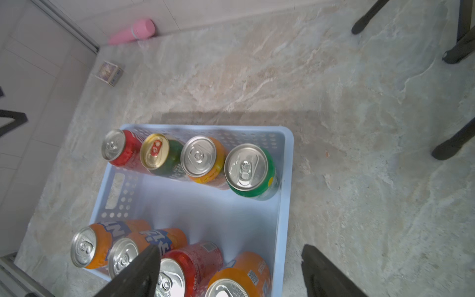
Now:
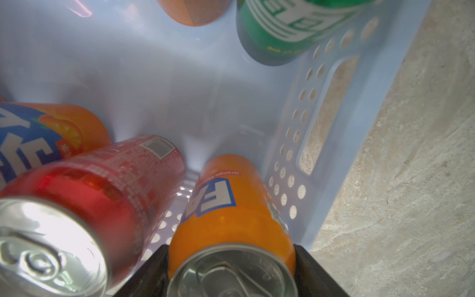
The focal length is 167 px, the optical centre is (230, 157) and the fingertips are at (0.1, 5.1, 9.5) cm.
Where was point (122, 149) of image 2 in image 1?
[193, 246]
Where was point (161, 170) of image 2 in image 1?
[207, 257]
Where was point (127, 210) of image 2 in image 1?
[193, 269]
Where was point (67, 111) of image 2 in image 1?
[174, 231]
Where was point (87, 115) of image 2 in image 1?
[180, 232]
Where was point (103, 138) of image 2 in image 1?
[184, 243]
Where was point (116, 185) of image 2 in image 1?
[190, 258]
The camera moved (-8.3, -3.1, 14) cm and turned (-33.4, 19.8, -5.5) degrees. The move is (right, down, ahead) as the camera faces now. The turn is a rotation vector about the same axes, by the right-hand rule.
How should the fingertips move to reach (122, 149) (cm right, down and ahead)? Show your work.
Same point in image 1: (193, 246)
Lens distortion: small, but non-square pixels can throw off triangulation
Depth ≈ 10.8 cm
Right of the camera = (x - centre x) · depth / focal length = (122 - 230) · 10.8 / 167 = -7.0 cm
Down from the camera = (y - centre y) · depth / focal length = (149 - 157) · 10.8 / 167 = -0.5 cm
From the fingertips = (right, down, depth) - fingertips = (-7.0, -0.5, 10.8) - (0.1, 5.1, 9.5) = (-7.1, -5.6, 1.3) cm
If I closed now, would that point be between the fingertips? no
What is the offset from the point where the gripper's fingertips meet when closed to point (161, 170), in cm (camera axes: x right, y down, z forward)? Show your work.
Same point in image 1: (207, 257)
Lens distortion: small, but non-square pixels can throw off triangulation
Depth ≈ 11.9 cm
Right of the camera = (x - centre x) · depth / focal length = (161 - 230) · 11.9 / 167 = -4.9 cm
Down from the camera = (y - centre y) · depth / focal length = (170 - 157) · 11.9 / 167 = 0.9 cm
From the fingertips = (right, down, depth) - fingertips = (-4.9, 0.9, 11.9) - (0.1, 5.1, 9.5) = (-5.0, -4.2, 2.4) cm
If I closed now, would that point be between the fingertips? no
